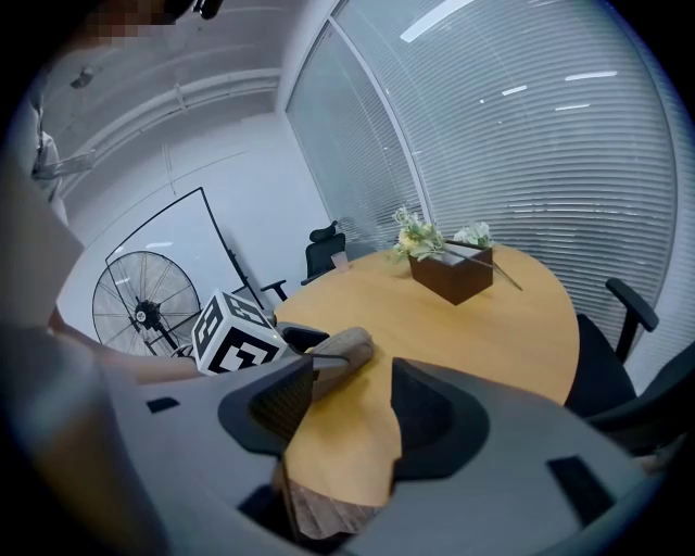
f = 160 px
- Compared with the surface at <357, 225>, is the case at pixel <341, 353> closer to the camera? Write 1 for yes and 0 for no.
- 1
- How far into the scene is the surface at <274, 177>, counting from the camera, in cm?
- 139.5 cm
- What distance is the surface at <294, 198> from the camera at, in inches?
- 59.0 in
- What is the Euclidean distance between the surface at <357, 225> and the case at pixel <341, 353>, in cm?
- 121.4 cm
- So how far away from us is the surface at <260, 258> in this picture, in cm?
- 147.7 cm
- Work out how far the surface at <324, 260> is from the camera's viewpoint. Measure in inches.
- 58.2 in
